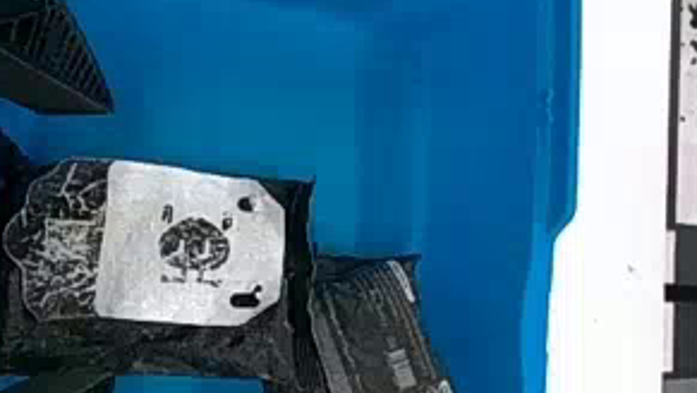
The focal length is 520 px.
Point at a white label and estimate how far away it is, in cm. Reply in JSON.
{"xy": [190, 271], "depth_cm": 18.6}
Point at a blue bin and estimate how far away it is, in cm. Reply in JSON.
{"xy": [370, 73], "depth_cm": 26.0}
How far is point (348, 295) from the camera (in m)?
0.205
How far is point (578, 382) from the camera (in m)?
0.316
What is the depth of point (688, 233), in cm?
151.1
